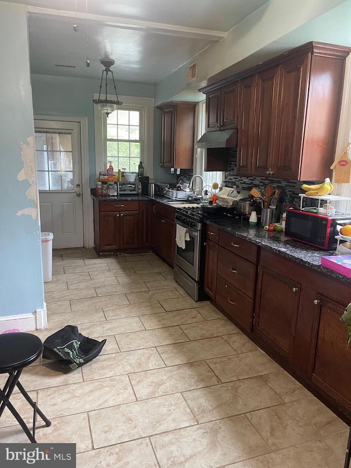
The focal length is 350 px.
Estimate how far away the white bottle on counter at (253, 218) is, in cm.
319.9
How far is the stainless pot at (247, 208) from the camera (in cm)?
341.4
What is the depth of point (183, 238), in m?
3.861
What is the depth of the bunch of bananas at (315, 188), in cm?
261.7
